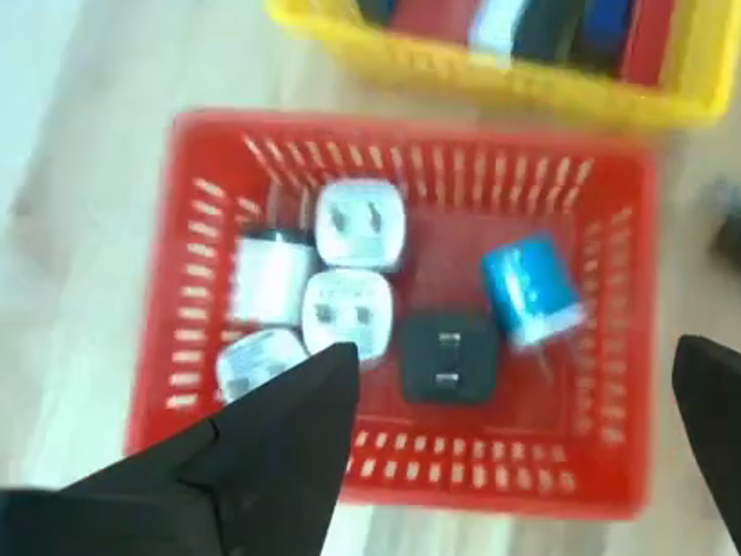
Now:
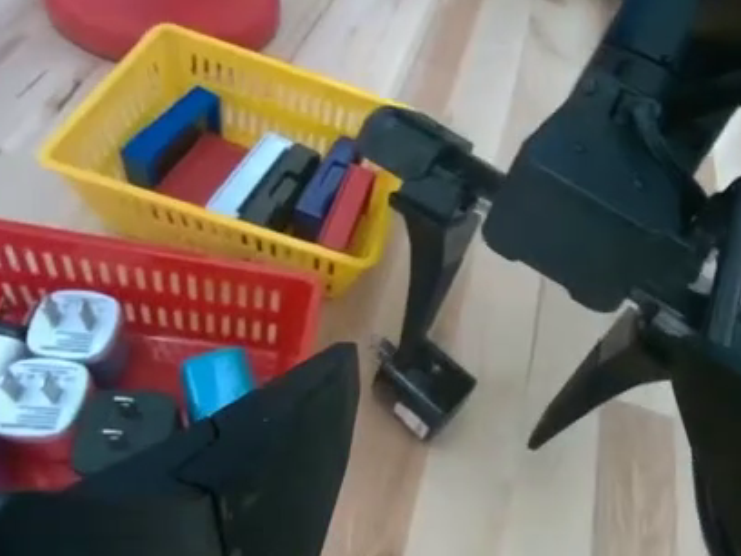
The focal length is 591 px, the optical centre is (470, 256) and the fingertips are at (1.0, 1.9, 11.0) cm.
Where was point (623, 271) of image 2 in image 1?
out of view
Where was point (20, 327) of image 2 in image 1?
[306, 231]
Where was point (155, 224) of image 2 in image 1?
[415, 73]
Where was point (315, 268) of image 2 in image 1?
[628, 115]
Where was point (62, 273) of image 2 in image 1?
[330, 160]
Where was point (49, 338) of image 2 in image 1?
[340, 246]
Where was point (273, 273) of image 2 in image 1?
[581, 144]
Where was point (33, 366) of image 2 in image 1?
[332, 280]
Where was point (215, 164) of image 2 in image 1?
out of view
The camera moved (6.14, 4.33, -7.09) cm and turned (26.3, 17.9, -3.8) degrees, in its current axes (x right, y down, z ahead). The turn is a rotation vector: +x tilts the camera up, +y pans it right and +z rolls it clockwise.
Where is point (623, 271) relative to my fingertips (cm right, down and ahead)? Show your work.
Match in image 1: out of view, so can't triangulate
Depth by eye ≈ 17.0 cm
Right of the camera = (x − centre x) × depth / focal length = (623 − 470) × 17.0 / 591 = 4.4 cm
Down from the camera = (y − centre y) × depth / focal length = (271 − 256) × 17.0 / 591 = 0.4 cm
From the fingertips = (right, down, depth) − fingertips = (4.4, 0.4, 17.0) − (1.0, 1.9, 11.0) = (3.4, -1.5, 6.0) cm
Between the fingers? no
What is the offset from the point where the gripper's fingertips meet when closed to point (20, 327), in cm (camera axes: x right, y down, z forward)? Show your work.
Match in image 1: (306, 231)
Lens distortion: small
Corrected for the turn = (306, 231) rotated by (-26.3, -17.9, 3.8) degrees = (40, 518)
Shift in y = 518 − 327 = 191 px
Pixels from centre = 518 − 256 = 262 px
Depth = (focal length × move down − pixels from centre × move ahead) / shift = (591 × 4.33 − 262 × (-7.09)) / 191 = (2559.03 − (-1857.58)) / 191 = 4416.61 / 191 = 23.1 cm
Right of the camera ≈ -17.8 cm
Down from the camera ≈ 2.8 cm
From the fingertips = (right, down, depth) − fingertips = (-17.8, 2.8, 23.1) − (1.0, 1.9, 11.0) = (-18.8, 0.9, 12.1) cm
Between the fingers? no
